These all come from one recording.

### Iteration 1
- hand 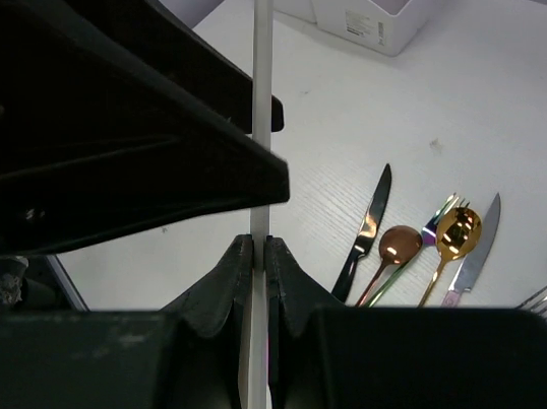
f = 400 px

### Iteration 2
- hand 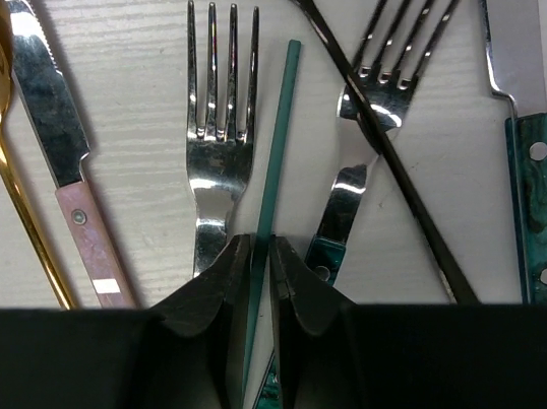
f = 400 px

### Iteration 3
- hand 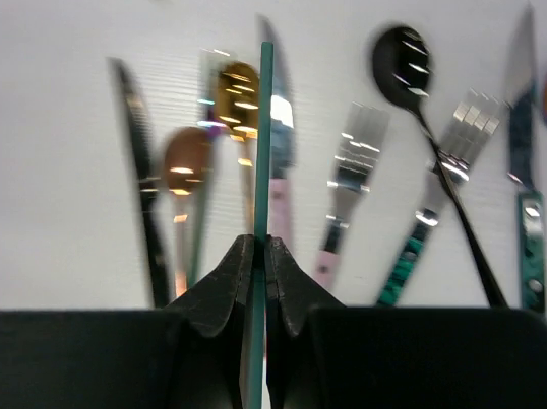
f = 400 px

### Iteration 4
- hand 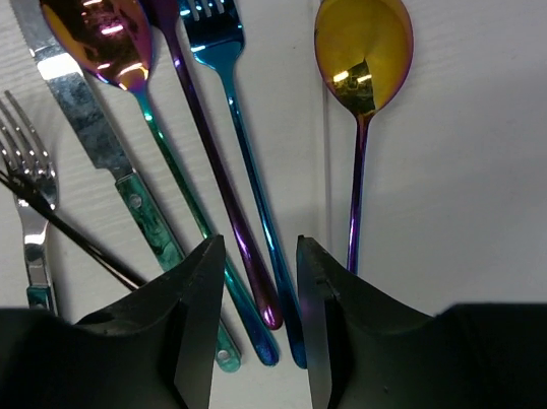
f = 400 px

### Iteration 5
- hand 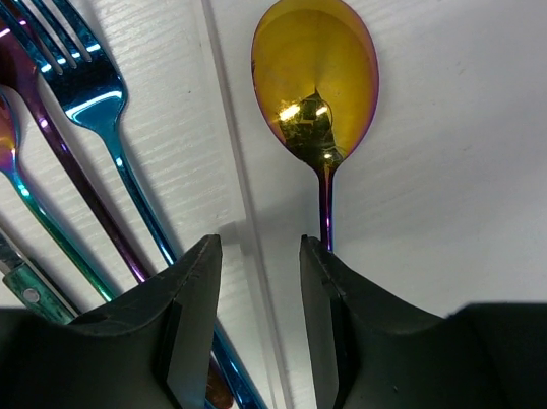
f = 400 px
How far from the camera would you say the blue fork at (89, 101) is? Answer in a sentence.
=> I'd say 13.1 centimeters.
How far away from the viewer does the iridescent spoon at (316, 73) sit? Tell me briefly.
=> About 11.9 centimeters from the camera.
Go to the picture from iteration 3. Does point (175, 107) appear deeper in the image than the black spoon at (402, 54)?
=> yes
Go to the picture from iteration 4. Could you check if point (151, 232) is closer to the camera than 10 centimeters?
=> no
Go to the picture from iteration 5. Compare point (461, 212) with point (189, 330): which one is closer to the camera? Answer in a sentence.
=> Point (189, 330) is nearer.
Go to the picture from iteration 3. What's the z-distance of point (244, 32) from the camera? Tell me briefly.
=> Estimated at 29.5 centimeters.
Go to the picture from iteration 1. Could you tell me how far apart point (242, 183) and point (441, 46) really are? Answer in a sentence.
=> That's roughly 52.8 centimeters.
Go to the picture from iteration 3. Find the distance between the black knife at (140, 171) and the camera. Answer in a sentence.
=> The black knife at (140, 171) sits about 30.7 centimeters away.
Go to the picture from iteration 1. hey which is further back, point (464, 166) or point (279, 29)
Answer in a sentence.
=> That's point (279, 29).
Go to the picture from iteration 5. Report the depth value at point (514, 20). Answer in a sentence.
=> It's 13.0 centimeters away.
